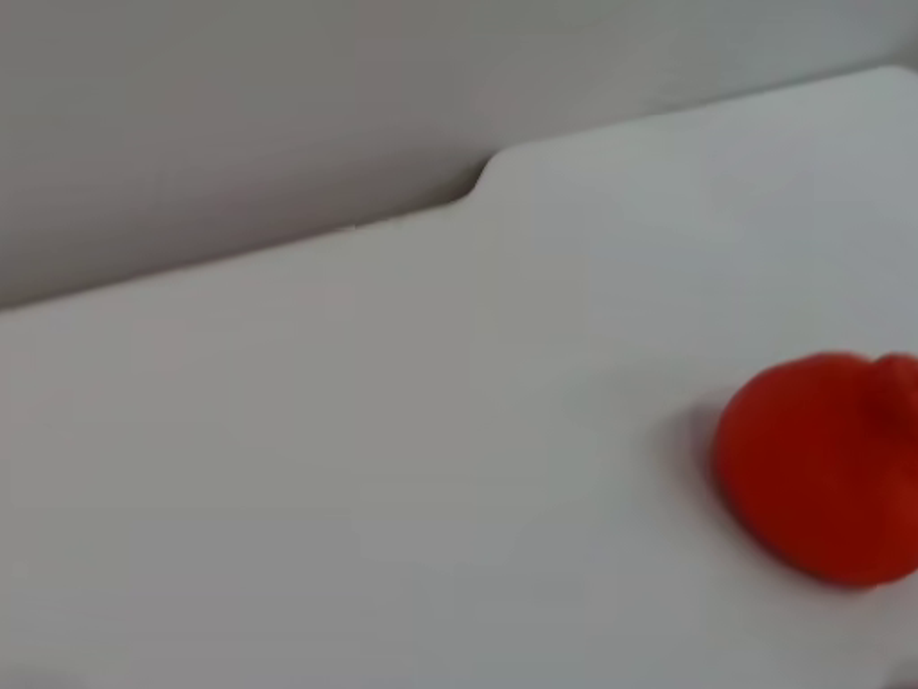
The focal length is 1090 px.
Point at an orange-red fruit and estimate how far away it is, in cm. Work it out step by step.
Position in the image: (823, 438)
Edge pixels: (821, 354), (821, 576)
Span in the image = 576 - 354 = 222 px
Real span ~ 7.9 cm
Depth = focal length * real span / span in the image = 1090 * 7.9 / 222 = 38.8 cm
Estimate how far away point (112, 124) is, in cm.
34.7
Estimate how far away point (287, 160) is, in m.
0.415
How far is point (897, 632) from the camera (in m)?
0.392
